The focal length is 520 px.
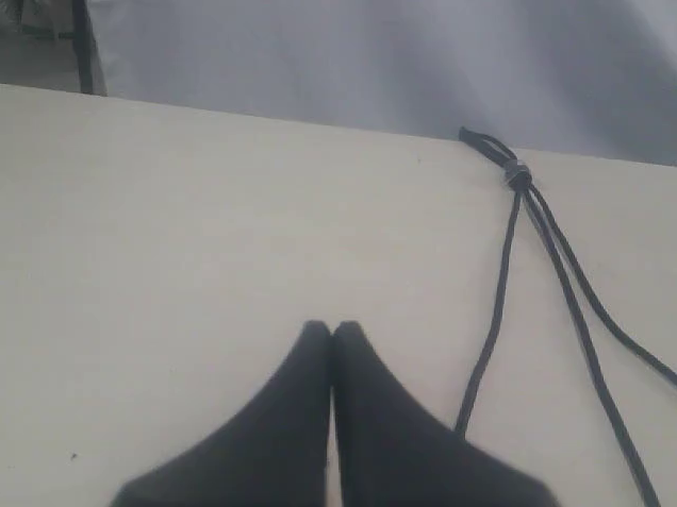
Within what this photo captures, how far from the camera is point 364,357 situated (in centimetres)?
9.7

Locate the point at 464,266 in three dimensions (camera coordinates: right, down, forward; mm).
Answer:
(112, 11, 468)

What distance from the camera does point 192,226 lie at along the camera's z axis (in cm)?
45.1

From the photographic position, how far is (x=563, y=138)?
99.7 cm

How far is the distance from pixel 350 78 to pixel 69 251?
2.113 ft

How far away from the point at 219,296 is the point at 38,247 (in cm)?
14.4

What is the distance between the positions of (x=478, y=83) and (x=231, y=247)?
0.673m

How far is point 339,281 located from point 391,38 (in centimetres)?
61.0

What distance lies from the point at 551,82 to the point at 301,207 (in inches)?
25.83

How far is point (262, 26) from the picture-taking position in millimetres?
861

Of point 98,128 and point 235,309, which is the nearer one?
point 235,309

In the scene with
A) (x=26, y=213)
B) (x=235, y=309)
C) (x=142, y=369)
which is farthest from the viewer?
(x=26, y=213)

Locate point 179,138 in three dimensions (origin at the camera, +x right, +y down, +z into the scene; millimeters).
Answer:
(-179, -130, 587)

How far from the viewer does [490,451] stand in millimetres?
317

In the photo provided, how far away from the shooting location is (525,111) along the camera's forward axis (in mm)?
965

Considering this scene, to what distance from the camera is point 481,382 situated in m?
0.359

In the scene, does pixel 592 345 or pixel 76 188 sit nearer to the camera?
pixel 592 345

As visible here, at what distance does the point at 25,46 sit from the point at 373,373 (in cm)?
294.2

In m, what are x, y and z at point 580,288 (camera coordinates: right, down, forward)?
(0.211, 0.030, 0.464)

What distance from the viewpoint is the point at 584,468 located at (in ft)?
1.042

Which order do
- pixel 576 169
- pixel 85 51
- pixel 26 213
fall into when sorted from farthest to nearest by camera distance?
pixel 85 51
pixel 576 169
pixel 26 213

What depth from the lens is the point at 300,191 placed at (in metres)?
0.531

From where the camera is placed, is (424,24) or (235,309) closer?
(235,309)
